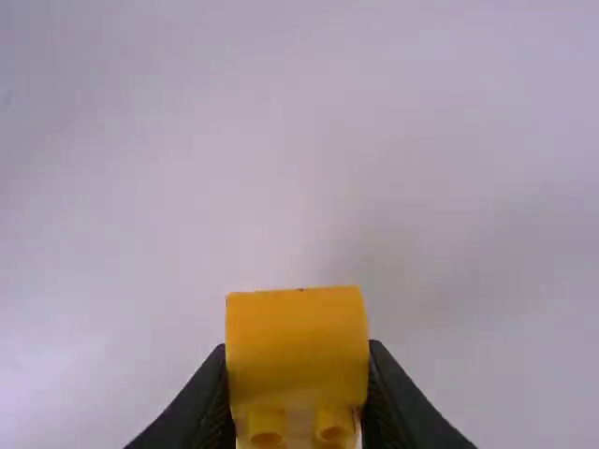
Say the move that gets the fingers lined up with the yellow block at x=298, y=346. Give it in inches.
0.0 left, then 0.6 up
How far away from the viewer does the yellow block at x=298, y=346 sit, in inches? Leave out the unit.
3.1
